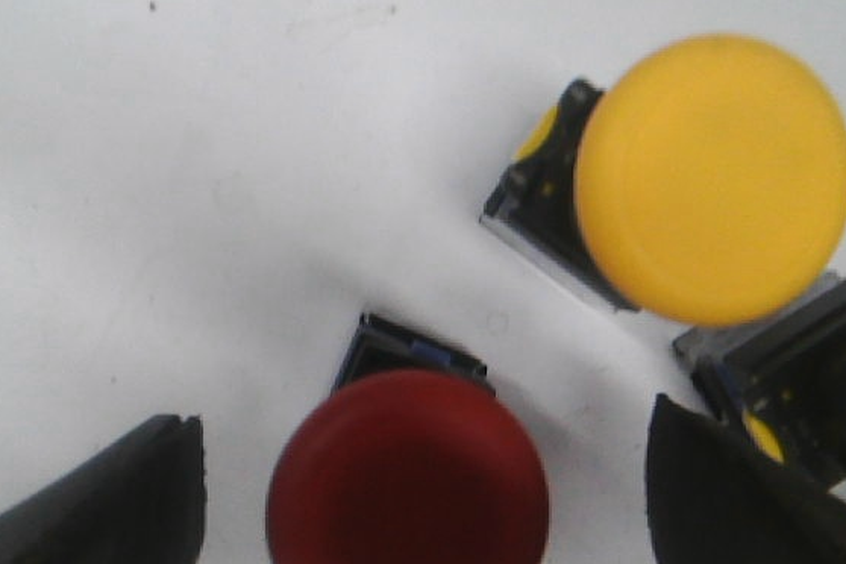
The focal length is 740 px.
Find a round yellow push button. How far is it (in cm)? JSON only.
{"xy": [714, 172], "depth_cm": 10.0}
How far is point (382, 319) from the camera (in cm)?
17.1
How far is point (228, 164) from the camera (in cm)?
16.7
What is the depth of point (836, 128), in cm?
10.2
